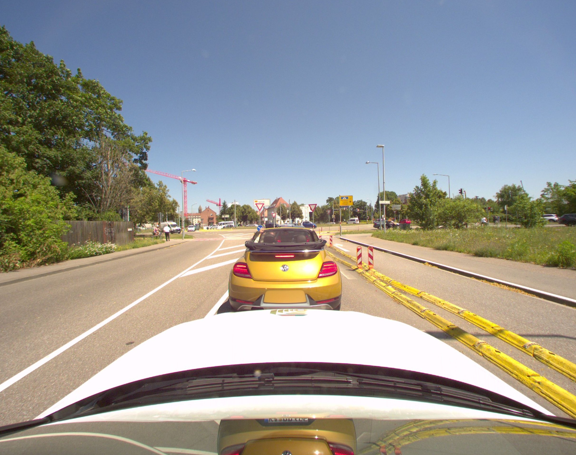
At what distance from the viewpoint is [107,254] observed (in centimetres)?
1360

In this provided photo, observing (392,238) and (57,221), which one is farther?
(392,238)

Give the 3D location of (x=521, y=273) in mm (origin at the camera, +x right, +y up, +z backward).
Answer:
(6009, -1159, -6035)

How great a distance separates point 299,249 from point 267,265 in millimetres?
616

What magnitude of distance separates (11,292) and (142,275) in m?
3.00

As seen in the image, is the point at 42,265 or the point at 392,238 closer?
the point at 42,265

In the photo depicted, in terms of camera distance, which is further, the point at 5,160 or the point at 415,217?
the point at 415,217

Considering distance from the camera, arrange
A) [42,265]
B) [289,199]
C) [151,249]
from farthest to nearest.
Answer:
[289,199]
[151,249]
[42,265]

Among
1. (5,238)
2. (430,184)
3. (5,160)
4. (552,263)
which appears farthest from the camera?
(430,184)

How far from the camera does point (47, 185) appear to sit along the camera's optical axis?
1238 cm

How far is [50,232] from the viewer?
9.77 meters

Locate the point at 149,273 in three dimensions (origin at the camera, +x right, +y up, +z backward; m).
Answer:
(-4.64, -1.52, -7.74)

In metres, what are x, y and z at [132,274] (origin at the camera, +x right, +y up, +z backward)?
(-5.31, -1.57, -7.86)

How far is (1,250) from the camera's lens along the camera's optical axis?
9.17m

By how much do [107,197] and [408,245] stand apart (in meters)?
21.2

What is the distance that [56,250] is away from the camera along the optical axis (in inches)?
398

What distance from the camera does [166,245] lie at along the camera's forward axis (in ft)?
64.0

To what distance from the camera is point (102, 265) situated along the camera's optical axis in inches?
414

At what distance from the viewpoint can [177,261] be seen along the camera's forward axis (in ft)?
33.9

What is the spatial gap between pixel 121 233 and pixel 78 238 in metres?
3.95

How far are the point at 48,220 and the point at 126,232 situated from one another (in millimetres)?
7511

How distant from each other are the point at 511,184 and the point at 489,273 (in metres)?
95.4

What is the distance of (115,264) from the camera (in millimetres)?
10326
